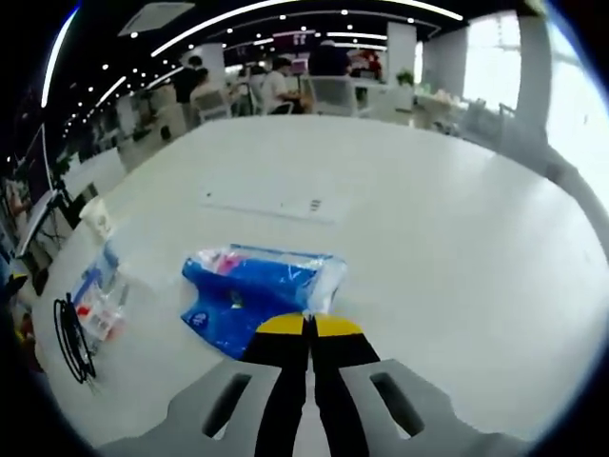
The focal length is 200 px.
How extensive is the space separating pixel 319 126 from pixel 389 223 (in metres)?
0.469

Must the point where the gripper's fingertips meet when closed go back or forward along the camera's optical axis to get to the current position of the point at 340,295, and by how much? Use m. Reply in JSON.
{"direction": "forward", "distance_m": 0.061}

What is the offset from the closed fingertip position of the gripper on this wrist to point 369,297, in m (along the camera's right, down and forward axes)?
(0.050, 0.017, 0.057)

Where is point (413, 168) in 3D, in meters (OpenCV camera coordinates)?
(0.225, -0.121, 0.377)

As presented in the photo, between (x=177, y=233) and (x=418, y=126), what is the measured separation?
313.6 centimetres

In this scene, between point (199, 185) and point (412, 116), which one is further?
point (412, 116)

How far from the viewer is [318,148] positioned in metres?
0.455

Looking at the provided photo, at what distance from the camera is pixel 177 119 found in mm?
3386

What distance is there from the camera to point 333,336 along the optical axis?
81 mm

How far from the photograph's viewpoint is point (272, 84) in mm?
1864

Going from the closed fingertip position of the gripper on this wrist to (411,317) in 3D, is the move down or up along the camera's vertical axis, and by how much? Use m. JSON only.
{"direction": "down", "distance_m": 0.035}

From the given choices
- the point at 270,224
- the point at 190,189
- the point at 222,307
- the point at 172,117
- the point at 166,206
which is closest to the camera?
the point at 222,307

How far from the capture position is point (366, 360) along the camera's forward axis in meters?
0.063

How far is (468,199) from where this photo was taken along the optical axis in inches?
11.64

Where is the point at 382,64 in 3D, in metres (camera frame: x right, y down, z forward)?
(1.787, -3.873, 3.479)

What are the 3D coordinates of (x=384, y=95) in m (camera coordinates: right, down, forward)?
(0.982, -1.649, 2.062)

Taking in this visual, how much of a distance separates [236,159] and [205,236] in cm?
24.8

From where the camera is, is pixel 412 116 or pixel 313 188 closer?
pixel 313 188

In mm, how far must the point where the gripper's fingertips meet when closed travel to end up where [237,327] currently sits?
65

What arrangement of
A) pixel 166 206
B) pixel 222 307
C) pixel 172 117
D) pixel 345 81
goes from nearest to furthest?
pixel 222 307 < pixel 166 206 < pixel 345 81 < pixel 172 117

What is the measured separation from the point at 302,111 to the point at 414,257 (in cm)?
229.3

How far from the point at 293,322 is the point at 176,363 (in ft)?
0.500

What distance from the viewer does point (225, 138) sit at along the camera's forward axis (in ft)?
1.889

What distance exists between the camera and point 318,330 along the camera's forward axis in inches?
3.38

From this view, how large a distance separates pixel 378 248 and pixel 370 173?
18.1 cm

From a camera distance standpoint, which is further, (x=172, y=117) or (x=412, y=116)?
(x=172, y=117)

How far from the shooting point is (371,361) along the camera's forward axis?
0.205ft
